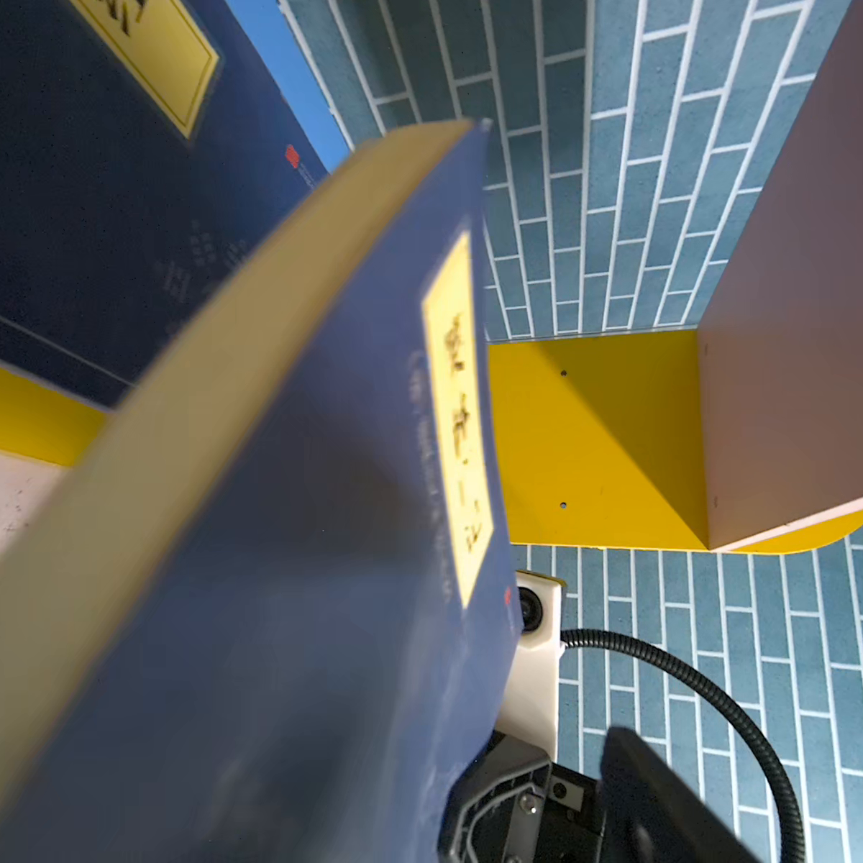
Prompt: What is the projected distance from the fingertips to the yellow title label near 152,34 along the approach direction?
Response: 119 millimetres

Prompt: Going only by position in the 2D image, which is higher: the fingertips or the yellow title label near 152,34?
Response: the yellow title label near 152,34

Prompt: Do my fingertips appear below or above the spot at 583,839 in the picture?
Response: above

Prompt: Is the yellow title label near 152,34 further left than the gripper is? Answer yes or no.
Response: yes

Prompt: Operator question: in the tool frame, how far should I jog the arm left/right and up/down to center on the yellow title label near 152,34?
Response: left: 77 millimetres, then up: 131 millimetres

